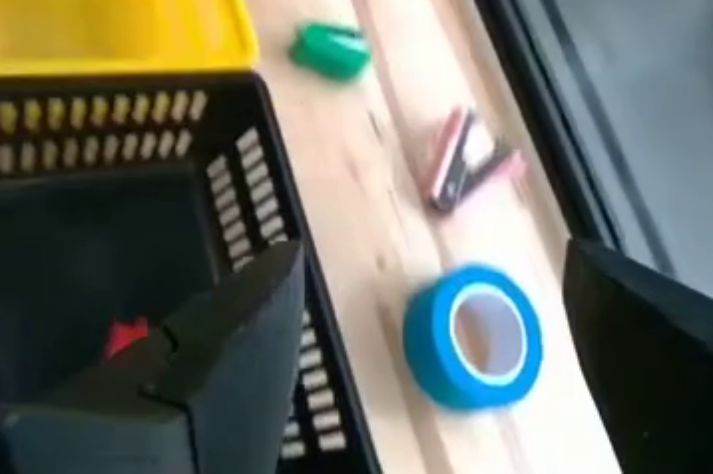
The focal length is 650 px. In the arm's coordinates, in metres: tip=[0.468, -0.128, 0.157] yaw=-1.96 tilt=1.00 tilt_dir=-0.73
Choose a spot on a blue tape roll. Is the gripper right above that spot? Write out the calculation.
Blue tape roll: at (475, 337)
Going straight down, the gripper lands at: (203, 414)
Offset right in the image ≈ 0.121 m
Offset up in the image ≈ 0.044 m
Image right, in the arm's axes = (cos(yaw), sin(yaw)) = (cos(-1.96), sin(-1.96)) = (-0.379, -0.925)
Image up, in the arm's axes = (-sin(yaw), cos(yaw)) = (0.925, -0.379)
Move = offset right × image right + offset up × image up = 0.121 × (-0.379, -0.925) + 0.044 × (0.925, -0.379) = (-0.005, -0.129) m
Goal = tip + move = (0.468, -0.128) + (-0.005, -0.129) = (0.463, -0.257) m
Length of the move = √((-0.005)² + (-0.129)²) = 0.129 m
Lined up (within 0.02 m)? 0.129 ≥ 0.02, so no
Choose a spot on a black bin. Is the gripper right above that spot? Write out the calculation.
Black bin: at (112, 243)
Going straight down, the gripper lands at: (203, 414)
Offset right in the image ≈ -0.043 m
Offset up in the image ≈ 0.055 m
Image right, in the arm's axes = (cos(yaw), sin(yaw)) = (cos(-1.96), sin(-1.96)) = (-0.379, -0.925)
Image up, in the arm's axes = (-sin(yaw), cos(yaw)) = (0.925, -0.379)
Move = offset right × image right + offset up × image up = -0.043 × (-0.379, -0.925) + 0.055 × (0.925, -0.379) = (0.067, 0.019) m
Goal = tip + move = (0.468, -0.128) + (0.067, 0.019) = (0.535, -0.109) m
Length of the move = √(0.067² + 0.019²) = 0.070 m
Lined up (within 0.02 m)? 0.070 ≥ 0.02, so no
